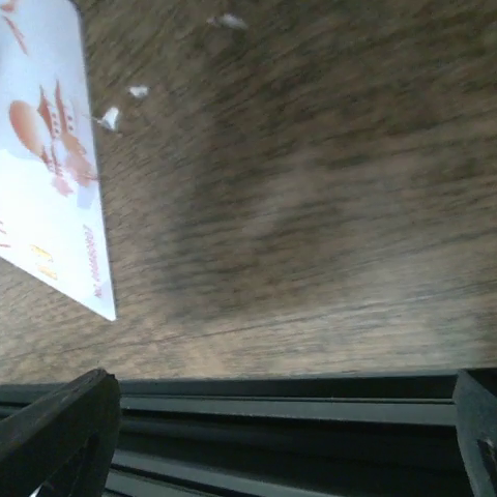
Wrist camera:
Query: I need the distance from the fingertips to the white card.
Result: 8.5 cm
